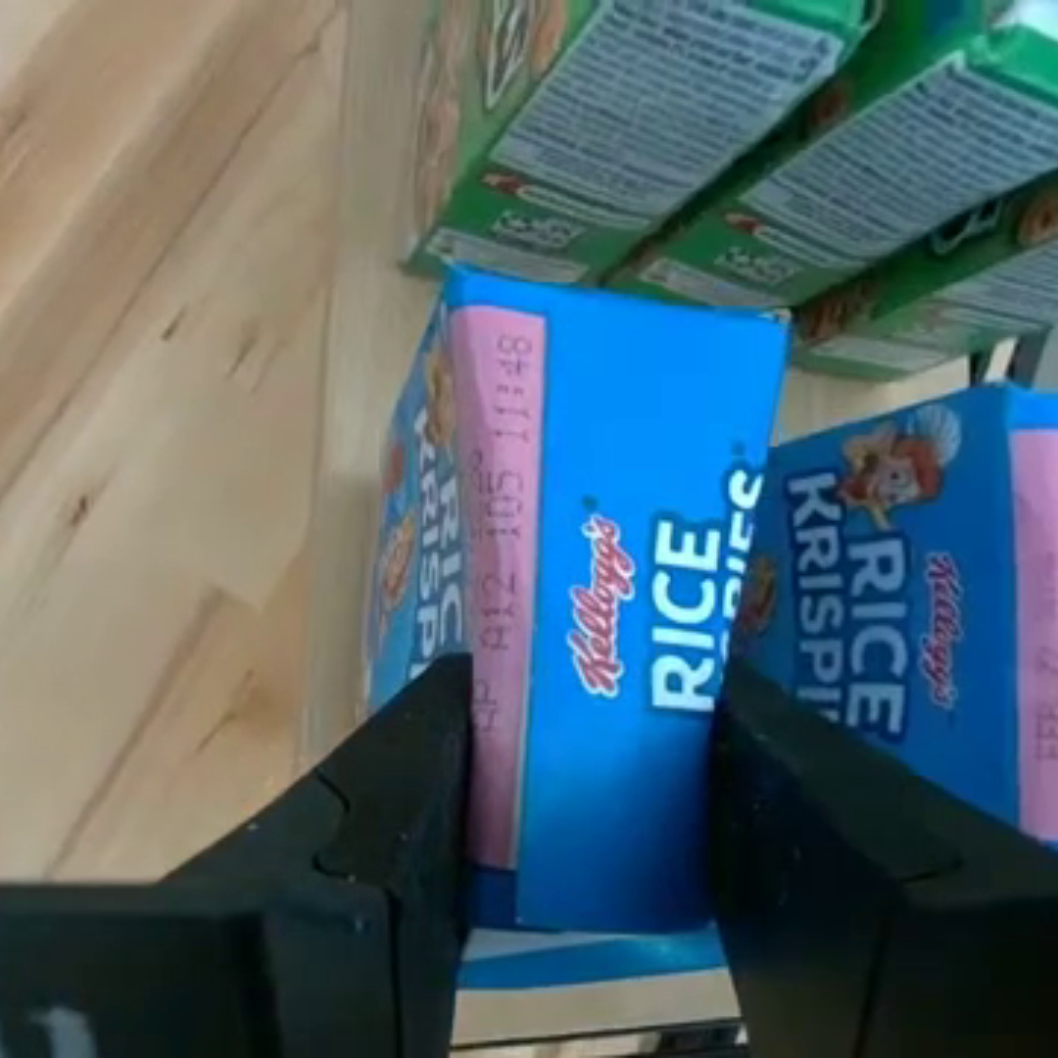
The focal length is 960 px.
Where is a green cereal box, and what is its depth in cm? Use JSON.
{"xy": [991, 86], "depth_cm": 14.3}
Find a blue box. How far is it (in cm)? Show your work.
Pixel: (586, 401)
Edge pixels: (514, 926), (601, 294)
Span in pixels = sqrt((601 - 514)**2 + (926 - 294)**2) = 638 px
True span ~ 6.2 cm
Depth = focal length * true span / span in pixels = 960 * 6.2 / 638 = 9.3 cm
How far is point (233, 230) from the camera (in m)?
0.366
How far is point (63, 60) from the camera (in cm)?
35.1
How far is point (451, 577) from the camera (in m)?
0.107
